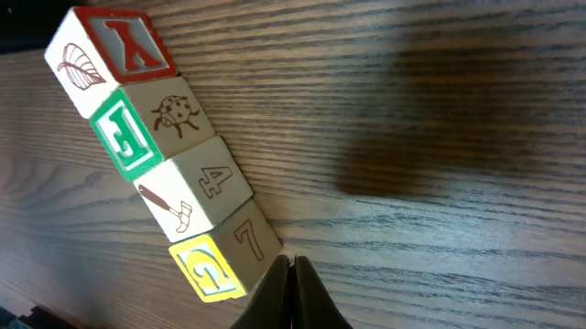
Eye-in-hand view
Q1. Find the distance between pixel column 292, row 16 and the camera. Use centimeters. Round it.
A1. 10 cm, roughly.

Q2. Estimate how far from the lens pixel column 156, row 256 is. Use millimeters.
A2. Roughly 192 mm.

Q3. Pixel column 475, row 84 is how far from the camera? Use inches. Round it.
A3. 3 in, roughly.

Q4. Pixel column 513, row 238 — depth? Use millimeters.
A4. Close to 92 mm.

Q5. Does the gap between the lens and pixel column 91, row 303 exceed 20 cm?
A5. yes

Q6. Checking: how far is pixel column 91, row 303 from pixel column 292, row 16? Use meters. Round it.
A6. approx 0.32 m

